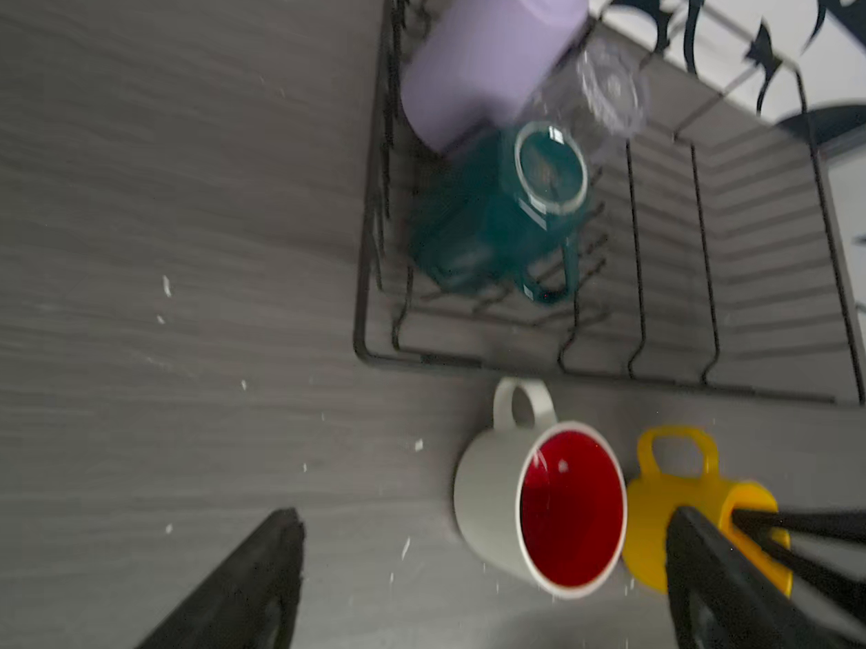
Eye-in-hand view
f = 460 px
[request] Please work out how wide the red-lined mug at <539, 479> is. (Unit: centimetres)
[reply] The red-lined mug at <539, 479>: about 10.7 centimetres.
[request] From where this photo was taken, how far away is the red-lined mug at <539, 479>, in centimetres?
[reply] About 33.5 centimetres from the camera.
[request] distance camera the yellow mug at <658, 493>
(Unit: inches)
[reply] Its depth is about 13.9 inches.
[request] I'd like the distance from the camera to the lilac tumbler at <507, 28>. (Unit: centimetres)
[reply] Depth: 25.7 centimetres.
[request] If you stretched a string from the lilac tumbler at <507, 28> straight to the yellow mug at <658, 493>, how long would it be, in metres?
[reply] About 0.324 metres apart.
